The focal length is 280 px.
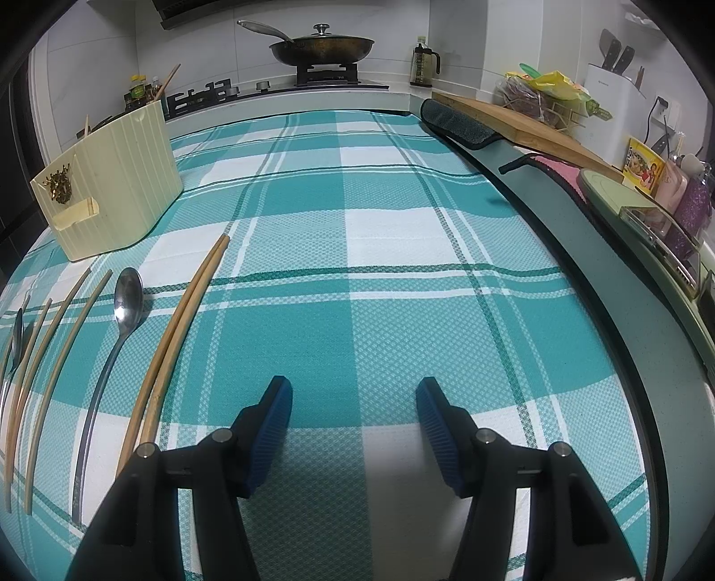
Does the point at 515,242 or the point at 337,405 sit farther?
the point at 515,242

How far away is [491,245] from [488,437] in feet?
0.533

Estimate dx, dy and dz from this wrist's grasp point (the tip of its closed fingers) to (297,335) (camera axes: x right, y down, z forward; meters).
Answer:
(-0.030, -0.023, 0.010)

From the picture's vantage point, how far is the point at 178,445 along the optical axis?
0.324 ft

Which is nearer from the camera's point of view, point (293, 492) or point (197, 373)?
point (293, 492)

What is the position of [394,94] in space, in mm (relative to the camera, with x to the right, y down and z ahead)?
(94, -482, 473)

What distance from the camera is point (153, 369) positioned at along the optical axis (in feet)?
0.392

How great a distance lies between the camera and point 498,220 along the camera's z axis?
0.713ft

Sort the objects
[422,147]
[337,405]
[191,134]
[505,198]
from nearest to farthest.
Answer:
[337,405]
[505,198]
[422,147]
[191,134]

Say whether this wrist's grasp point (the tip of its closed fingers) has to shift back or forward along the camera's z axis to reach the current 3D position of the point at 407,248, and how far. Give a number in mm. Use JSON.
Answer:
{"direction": "forward", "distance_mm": 55}

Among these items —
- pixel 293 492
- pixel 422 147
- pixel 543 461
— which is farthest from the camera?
pixel 422 147

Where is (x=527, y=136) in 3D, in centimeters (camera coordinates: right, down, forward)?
(17.7, -17.6, 19.5)

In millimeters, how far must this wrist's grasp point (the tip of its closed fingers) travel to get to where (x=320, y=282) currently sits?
66

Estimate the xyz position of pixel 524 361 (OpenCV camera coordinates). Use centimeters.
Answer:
(9.3, 2.8, 12.7)

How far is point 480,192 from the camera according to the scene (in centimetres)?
25.2

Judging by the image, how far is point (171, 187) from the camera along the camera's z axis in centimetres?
23.8

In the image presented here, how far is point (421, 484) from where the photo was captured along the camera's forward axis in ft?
0.305

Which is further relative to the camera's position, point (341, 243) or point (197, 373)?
point (341, 243)

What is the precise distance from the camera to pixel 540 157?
0.177 meters

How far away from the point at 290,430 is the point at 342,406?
26 mm

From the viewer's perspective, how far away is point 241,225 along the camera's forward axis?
206mm

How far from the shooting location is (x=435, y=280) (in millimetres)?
165

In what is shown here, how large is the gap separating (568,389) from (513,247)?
0.123 meters

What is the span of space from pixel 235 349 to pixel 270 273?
5.7 cm

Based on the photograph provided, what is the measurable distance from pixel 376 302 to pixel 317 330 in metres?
0.036

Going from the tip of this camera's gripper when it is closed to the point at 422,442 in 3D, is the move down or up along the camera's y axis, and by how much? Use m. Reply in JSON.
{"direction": "down", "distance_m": 0.020}

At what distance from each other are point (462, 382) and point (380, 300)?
0.208ft
